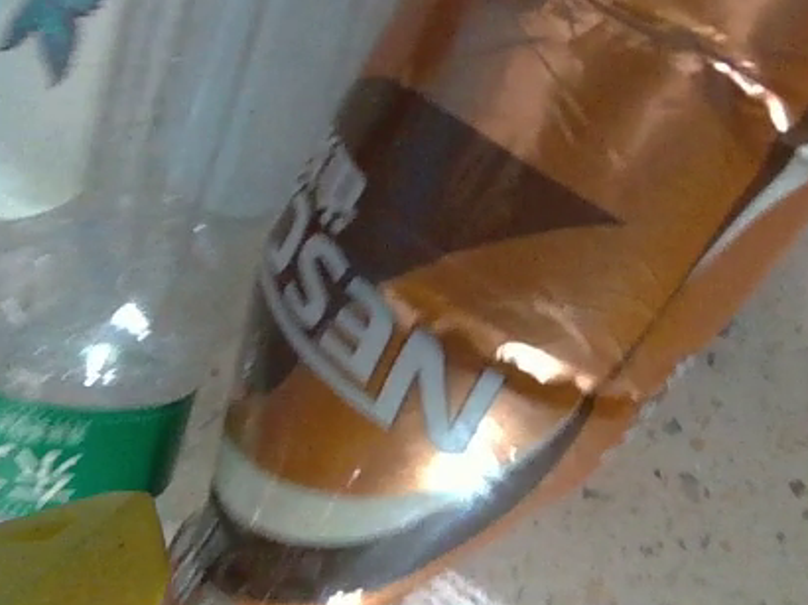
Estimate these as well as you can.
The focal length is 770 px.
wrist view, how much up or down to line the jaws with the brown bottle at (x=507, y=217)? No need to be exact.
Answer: 0.04 metres up
